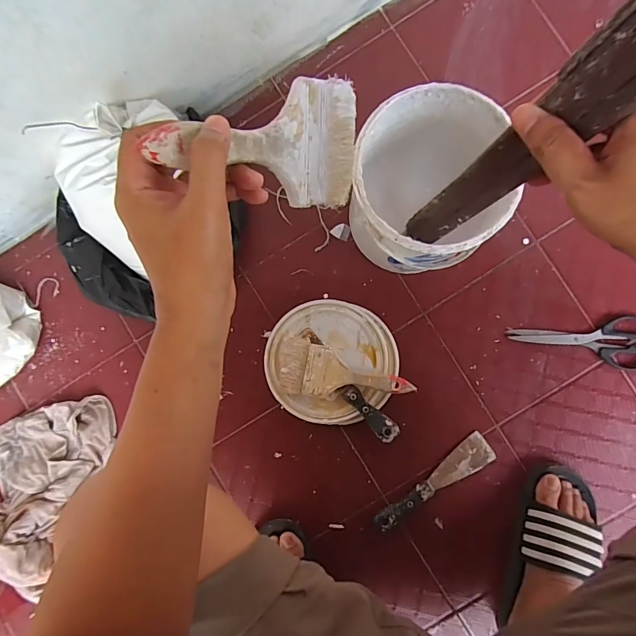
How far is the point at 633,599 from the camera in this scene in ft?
1.010

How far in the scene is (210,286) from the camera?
0.249 metres

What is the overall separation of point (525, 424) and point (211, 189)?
57.9 centimetres

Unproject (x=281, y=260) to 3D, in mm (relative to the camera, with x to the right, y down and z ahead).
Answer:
(-57, -89, 627)

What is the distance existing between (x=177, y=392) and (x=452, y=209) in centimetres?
29.5

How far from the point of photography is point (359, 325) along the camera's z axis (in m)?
0.604

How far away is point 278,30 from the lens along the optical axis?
57.2cm

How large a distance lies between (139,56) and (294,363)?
1.435 feet

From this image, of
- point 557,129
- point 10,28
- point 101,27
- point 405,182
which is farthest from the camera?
point 405,182

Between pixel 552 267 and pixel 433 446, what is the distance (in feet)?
1.070

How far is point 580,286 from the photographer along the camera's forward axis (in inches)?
23.93

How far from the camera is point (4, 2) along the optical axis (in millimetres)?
358

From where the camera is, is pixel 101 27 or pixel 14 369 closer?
pixel 101 27

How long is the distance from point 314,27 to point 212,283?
550mm

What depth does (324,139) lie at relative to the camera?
331 mm

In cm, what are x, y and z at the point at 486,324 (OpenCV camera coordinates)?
(25.7, 0.9, 61.1)

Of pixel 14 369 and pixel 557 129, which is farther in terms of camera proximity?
pixel 14 369

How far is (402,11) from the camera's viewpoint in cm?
64.2

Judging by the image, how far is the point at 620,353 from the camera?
59.7 cm

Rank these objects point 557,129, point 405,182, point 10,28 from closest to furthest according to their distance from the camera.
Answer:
point 557,129
point 10,28
point 405,182

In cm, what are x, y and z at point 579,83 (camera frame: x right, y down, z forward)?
(14.2, -12.7, 21.8)

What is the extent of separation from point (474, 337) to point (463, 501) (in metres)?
0.250

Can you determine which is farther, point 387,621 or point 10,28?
point 387,621
